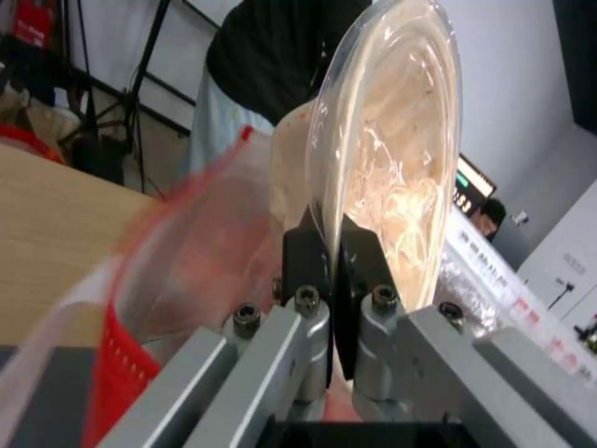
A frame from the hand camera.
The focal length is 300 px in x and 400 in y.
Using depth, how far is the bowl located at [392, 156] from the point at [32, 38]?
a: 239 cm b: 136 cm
a
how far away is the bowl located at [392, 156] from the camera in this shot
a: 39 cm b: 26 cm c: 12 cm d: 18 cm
d
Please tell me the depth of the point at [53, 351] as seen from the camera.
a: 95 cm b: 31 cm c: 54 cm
b
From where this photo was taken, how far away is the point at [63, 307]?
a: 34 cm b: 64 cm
a
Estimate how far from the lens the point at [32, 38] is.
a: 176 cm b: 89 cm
a
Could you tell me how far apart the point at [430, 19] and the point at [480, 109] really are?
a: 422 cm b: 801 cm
a
